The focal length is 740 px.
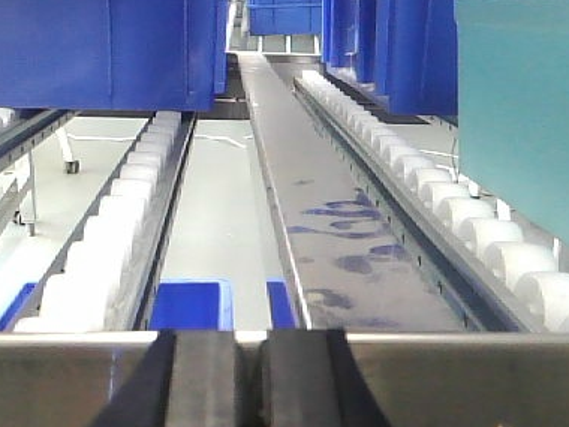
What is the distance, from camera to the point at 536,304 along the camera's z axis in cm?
28.0

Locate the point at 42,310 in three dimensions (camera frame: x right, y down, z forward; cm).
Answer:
(-8.6, 3.4, 26.0)

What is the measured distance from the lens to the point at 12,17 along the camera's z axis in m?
0.599

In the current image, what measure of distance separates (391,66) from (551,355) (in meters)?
0.508

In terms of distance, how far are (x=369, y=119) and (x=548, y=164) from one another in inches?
11.86

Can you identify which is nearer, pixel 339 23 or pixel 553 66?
pixel 553 66

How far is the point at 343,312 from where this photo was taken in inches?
9.94

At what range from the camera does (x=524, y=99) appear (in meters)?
0.357

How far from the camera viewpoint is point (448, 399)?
0.178 meters

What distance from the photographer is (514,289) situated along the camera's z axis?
11.77 inches

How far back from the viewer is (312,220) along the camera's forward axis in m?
0.353

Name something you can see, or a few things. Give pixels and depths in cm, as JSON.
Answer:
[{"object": "white roller track", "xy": [479, 235], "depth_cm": 34.9}]

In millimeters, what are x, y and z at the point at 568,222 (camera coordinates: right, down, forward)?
(117, 3, 318)

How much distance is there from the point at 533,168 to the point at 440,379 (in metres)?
0.201

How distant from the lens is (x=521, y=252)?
12.31 inches

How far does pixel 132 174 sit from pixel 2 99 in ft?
0.711

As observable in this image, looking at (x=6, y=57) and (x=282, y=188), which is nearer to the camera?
(x=282, y=188)

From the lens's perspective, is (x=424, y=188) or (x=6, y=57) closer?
(x=424, y=188)
